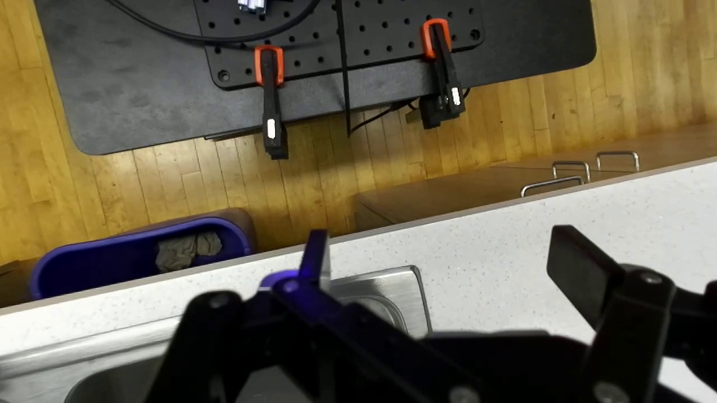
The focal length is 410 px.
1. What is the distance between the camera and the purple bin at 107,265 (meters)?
0.918 m.
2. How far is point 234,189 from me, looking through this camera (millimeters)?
1214 mm.
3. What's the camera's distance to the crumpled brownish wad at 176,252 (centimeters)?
113.7 cm.
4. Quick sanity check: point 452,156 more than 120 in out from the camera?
No.
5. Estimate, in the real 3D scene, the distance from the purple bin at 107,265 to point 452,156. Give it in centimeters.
100.8 cm.
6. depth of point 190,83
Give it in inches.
16.7 in.
